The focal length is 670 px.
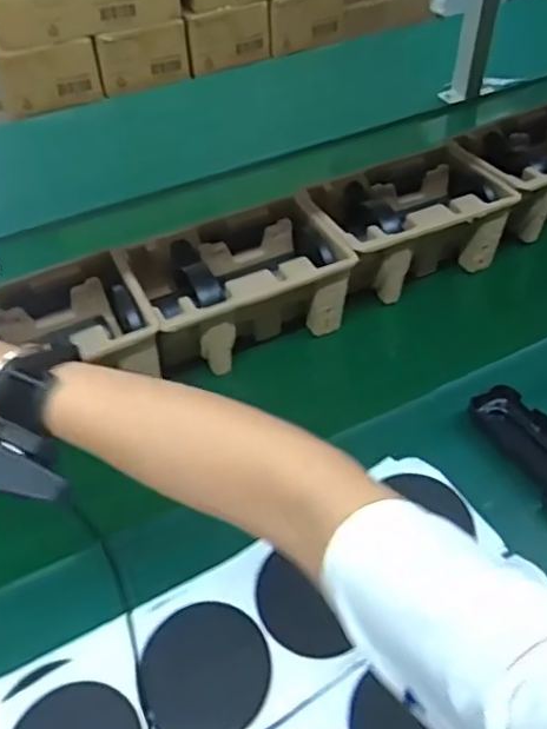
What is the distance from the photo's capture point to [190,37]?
1.859 meters

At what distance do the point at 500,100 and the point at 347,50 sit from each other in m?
0.336

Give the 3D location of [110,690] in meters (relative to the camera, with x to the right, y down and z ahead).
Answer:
(-0.115, 0.229, 0.486)

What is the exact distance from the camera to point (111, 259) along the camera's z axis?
2.244 ft

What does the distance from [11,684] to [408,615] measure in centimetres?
34.8

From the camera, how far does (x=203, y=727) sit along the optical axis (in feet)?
1.545

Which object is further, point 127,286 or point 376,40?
point 376,40

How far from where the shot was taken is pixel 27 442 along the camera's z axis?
40.2cm

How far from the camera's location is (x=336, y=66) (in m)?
1.211

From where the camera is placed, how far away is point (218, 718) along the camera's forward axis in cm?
47.5

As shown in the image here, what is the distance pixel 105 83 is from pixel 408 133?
0.996m

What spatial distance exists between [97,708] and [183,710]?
0.060m

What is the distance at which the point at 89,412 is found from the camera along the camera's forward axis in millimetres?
372

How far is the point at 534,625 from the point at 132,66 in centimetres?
187.8

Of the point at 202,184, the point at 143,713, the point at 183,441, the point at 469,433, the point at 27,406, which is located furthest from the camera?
the point at 202,184

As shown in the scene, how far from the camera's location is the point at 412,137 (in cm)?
122.6

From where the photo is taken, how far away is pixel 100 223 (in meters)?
1.350

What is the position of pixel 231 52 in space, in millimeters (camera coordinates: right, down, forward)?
(-125, -936, 1934)

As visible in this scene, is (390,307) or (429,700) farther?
(390,307)

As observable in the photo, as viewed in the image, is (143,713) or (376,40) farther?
(376,40)

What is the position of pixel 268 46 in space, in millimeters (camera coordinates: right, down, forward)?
(-16, -976, 1978)

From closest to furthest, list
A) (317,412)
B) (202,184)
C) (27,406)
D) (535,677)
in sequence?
1. (535,677)
2. (27,406)
3. (317,412)
4. (202,184)

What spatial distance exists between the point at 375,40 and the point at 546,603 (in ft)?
3.745
